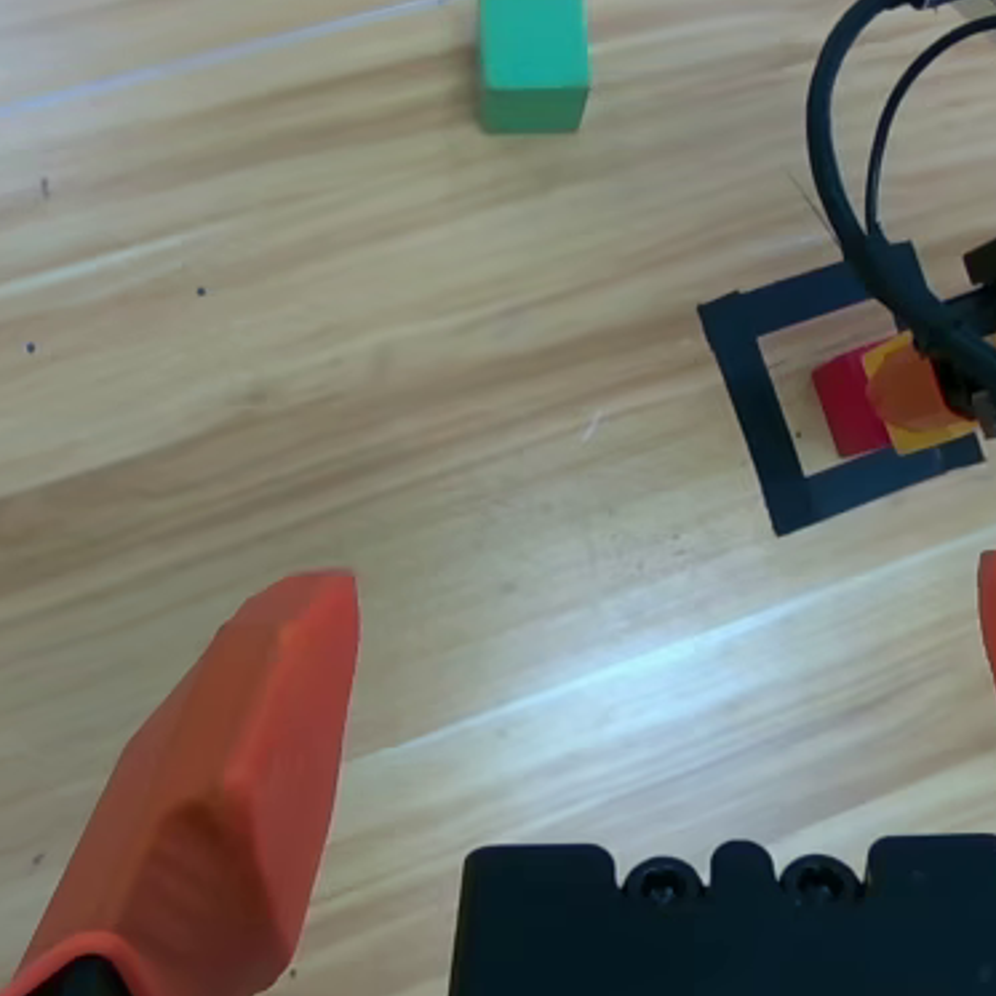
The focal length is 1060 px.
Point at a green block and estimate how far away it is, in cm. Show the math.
Pixel: (535, 52)
Opposite edges: (479, 60), (588, 60)
Span in pixels = 588 − 479 = 109 px
Actual span ≈ 4.1 cm
Depth = focal length × actual span ÷ span in pixels = 1060 × 4.1 ÷ 109 = 39.9 cm
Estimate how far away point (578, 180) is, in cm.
43.6
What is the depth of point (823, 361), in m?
0.450
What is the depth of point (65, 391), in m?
0.401
